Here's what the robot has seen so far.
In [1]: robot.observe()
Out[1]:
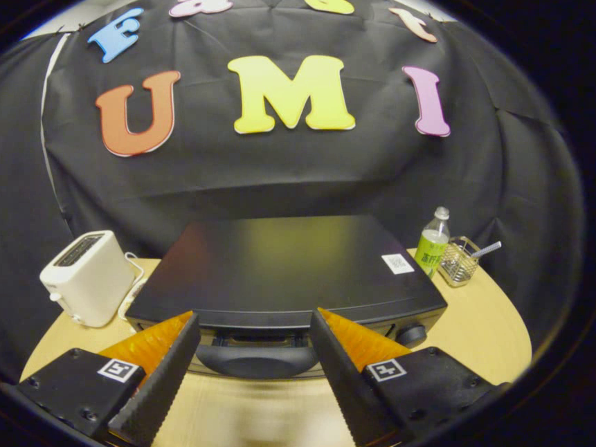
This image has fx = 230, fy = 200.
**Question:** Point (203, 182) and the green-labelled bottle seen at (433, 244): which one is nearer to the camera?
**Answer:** green-labelled bottle seen at (433, 244)

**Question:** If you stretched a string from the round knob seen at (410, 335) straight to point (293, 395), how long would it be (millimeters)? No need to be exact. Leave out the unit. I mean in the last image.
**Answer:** 195

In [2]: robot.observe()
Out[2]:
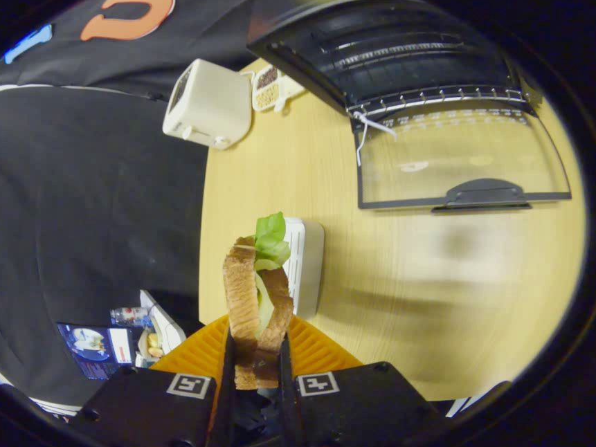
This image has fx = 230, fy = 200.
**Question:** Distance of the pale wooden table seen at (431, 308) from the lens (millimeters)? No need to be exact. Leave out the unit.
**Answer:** 196

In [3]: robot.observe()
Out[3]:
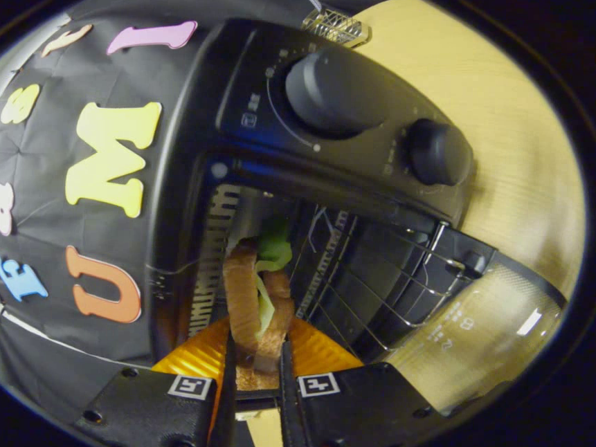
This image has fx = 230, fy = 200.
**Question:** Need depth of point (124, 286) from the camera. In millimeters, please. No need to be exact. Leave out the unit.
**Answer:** 524

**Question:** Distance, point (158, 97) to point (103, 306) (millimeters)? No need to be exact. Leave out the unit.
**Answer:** 798

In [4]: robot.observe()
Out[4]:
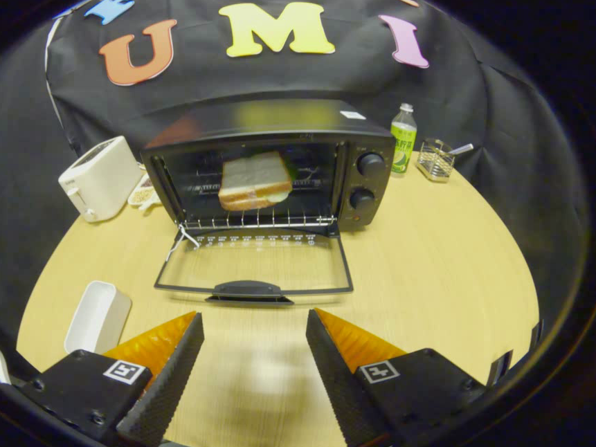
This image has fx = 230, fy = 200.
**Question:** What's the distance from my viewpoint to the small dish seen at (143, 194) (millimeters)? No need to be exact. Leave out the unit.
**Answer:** 426

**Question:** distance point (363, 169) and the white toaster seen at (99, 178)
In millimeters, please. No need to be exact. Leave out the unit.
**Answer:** 491

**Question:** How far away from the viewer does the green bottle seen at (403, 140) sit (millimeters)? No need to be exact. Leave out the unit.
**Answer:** 423

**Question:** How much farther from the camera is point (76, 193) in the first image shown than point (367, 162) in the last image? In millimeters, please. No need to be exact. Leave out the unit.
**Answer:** 250

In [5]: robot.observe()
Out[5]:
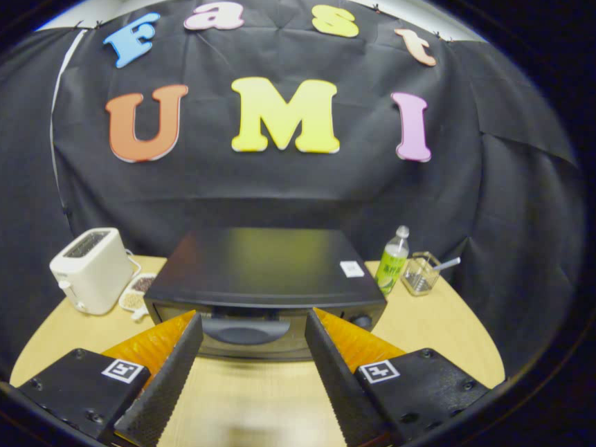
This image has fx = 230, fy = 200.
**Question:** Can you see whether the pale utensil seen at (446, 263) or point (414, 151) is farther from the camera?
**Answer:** point (414, 151)

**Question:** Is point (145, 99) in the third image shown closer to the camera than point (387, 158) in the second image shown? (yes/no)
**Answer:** No

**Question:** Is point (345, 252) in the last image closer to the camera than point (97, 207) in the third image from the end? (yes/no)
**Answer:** Yes

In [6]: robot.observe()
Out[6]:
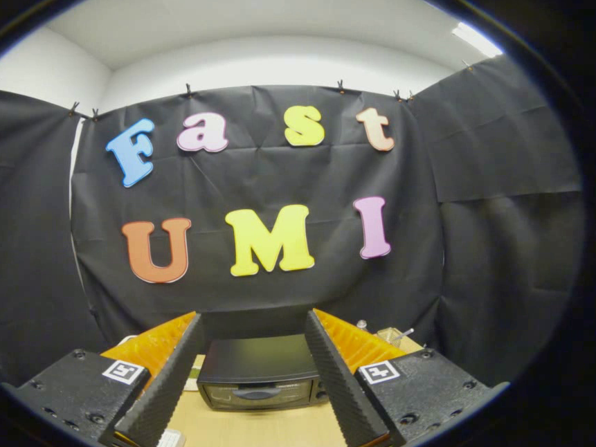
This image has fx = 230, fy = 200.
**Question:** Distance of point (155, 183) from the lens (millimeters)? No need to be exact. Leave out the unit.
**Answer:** 857

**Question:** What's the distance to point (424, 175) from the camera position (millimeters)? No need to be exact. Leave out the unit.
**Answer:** 1082

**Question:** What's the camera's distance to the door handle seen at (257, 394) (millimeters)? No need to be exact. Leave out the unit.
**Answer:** 362

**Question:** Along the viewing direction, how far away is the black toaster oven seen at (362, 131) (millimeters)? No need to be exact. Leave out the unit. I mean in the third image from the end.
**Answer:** 242

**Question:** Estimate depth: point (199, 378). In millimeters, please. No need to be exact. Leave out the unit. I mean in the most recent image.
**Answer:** 362

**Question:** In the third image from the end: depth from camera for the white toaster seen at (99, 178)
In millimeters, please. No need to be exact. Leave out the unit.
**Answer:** 327

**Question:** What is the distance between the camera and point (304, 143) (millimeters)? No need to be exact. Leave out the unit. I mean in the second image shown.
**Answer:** 339

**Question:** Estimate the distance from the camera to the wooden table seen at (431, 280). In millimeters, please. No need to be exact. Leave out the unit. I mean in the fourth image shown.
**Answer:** 294

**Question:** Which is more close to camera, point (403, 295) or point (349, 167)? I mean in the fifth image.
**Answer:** point (403, 295)

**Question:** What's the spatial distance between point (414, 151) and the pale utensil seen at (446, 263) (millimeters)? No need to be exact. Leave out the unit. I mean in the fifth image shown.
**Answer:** 495

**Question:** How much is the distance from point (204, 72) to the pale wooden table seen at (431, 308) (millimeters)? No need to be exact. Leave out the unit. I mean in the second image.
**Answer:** 541

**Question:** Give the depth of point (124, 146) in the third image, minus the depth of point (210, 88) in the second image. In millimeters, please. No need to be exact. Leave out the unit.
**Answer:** 134

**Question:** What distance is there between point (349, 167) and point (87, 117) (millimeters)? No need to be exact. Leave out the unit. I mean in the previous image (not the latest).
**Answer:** 1005

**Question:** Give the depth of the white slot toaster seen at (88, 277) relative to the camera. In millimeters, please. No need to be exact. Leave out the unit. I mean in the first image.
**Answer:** 268

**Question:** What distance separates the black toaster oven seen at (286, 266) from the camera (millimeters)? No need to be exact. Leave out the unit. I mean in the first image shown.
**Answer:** 237

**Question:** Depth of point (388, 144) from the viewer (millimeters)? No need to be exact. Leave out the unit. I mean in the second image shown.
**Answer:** 253

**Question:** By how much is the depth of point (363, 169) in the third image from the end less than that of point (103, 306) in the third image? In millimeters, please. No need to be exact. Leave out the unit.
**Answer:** 246

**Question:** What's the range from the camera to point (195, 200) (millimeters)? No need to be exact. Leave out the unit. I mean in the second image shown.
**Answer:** 910

